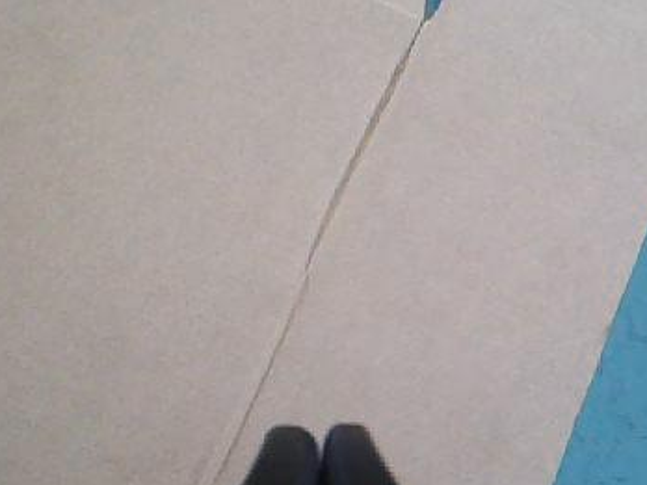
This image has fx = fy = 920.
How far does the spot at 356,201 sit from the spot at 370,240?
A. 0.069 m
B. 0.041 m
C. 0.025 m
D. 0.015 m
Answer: D.
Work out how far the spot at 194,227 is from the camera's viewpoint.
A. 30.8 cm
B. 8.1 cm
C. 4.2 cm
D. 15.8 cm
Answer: A.
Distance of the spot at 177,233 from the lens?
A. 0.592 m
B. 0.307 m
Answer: B.
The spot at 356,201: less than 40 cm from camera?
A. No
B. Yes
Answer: B.
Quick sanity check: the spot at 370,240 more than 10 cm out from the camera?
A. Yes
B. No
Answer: A.
